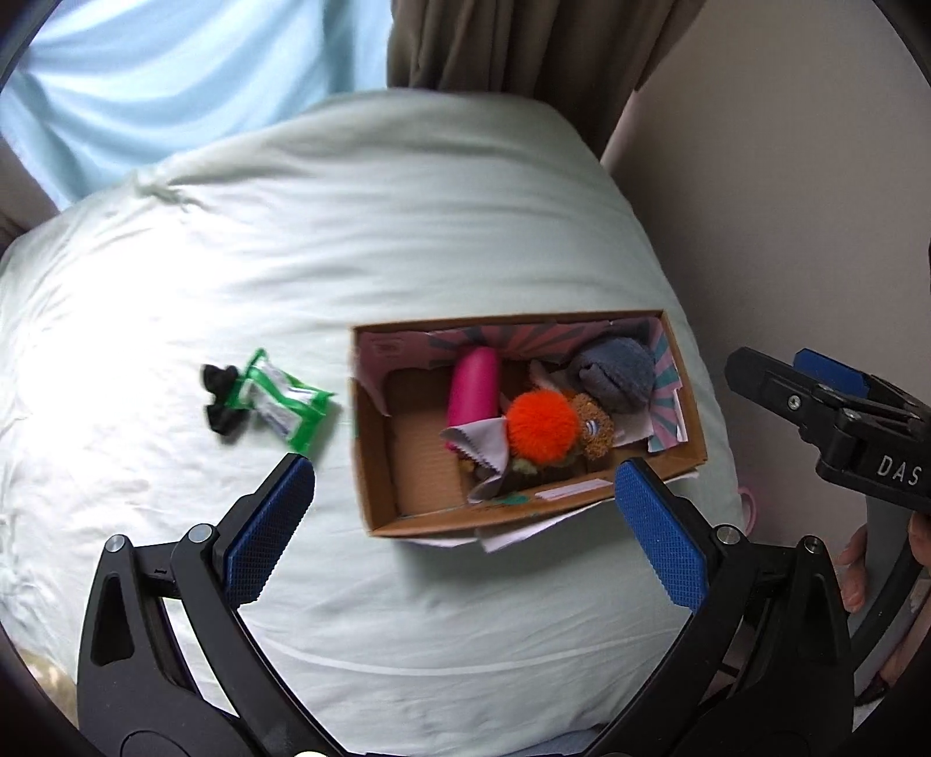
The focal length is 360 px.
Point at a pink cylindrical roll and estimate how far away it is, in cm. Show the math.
Location: (473, 388)
Edges: (450, 385), (499, 388)
Apparent size = √((499 − 450)² + (388 − 385)²) = 49 px
Physical size ≈ 4.5 cm
Distance = focal length × physical size ÷ apparent size = 360 × 4.5 ÷ 49 = 33.1 cm
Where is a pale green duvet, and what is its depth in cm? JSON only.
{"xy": [408, 233], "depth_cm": 45.2}
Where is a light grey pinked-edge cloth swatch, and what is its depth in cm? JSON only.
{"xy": [480, 443], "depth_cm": 29.6}
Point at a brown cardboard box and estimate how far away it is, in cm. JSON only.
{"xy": [373, 466], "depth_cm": 28.2}
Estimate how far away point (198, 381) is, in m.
0.350
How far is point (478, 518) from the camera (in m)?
0.255
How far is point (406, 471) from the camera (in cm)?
34.4
